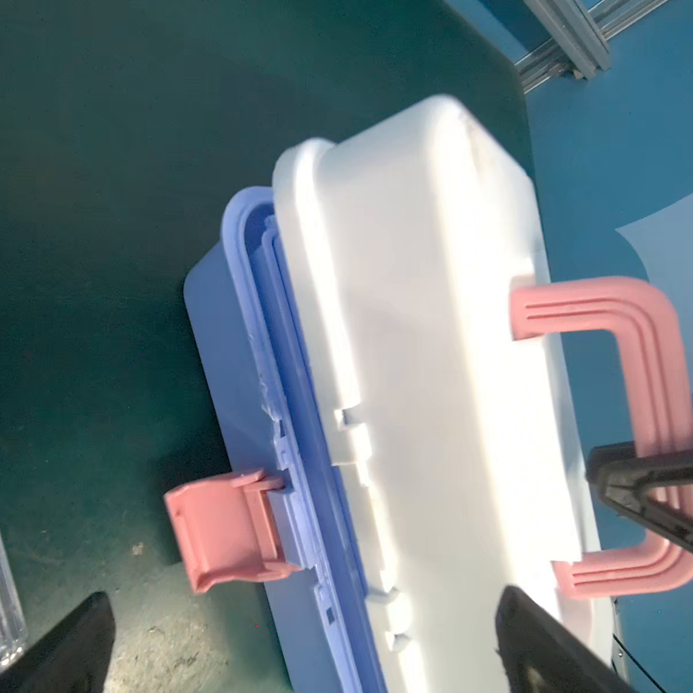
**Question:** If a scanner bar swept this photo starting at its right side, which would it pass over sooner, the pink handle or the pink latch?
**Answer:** the pink handle

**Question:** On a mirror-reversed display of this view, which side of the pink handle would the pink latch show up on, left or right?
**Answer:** right

